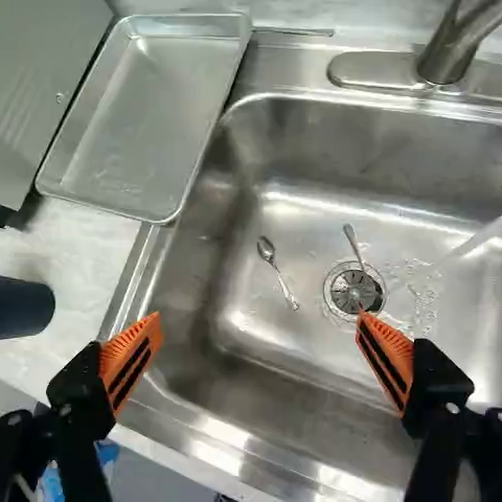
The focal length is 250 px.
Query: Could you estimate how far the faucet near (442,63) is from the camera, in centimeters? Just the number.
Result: 27
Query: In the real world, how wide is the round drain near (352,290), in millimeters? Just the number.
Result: 112
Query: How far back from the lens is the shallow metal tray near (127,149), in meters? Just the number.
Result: 0.37
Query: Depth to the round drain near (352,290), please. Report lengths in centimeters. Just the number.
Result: 49
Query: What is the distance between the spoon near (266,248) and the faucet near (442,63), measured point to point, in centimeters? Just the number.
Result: 36
